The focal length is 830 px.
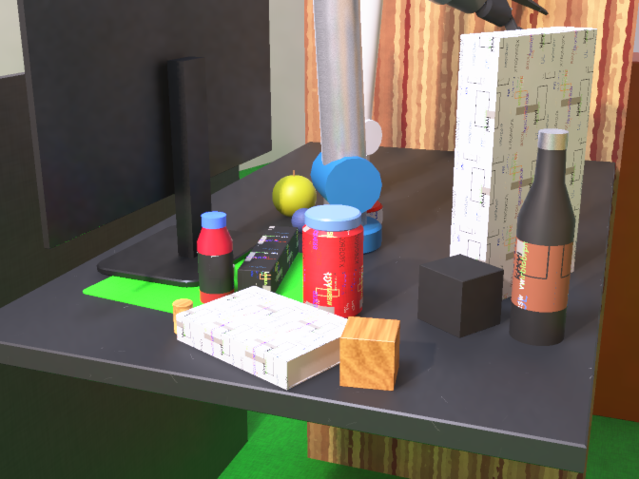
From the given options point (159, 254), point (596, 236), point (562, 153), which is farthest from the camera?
point (596, 236)

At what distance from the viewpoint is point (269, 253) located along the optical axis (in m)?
1.087

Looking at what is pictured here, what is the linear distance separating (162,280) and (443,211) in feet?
1.780

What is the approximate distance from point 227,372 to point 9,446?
27.17 inches

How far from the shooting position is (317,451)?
2.250 metres

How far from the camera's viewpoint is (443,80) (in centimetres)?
184.3

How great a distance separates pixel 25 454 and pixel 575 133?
1.025m

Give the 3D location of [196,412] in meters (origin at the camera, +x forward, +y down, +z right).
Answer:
(2.014, 0.421, -0.299)

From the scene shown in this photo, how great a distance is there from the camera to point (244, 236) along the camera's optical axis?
4.107 ft

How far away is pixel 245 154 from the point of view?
1323 millimetres

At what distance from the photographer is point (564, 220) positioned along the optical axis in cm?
87.3

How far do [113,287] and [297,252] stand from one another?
0.880ft

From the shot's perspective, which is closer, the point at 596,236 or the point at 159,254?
the point at 159,254

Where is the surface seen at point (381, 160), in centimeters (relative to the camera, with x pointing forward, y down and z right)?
(179.8, -17.1, 13.4)

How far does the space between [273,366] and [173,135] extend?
0.421m

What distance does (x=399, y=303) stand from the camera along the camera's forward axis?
3.374 ft

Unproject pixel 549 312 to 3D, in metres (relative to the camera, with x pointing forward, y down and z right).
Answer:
(0.901, 0.078, 0.247)

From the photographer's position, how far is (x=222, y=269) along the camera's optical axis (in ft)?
3.304

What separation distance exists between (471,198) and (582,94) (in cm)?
20.7

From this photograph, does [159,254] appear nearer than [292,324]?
No

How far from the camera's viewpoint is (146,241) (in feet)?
4.024

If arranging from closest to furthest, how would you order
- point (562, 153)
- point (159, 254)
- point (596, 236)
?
1. point (562, 153)
2. point (159, 254)
3. point (596, 236)
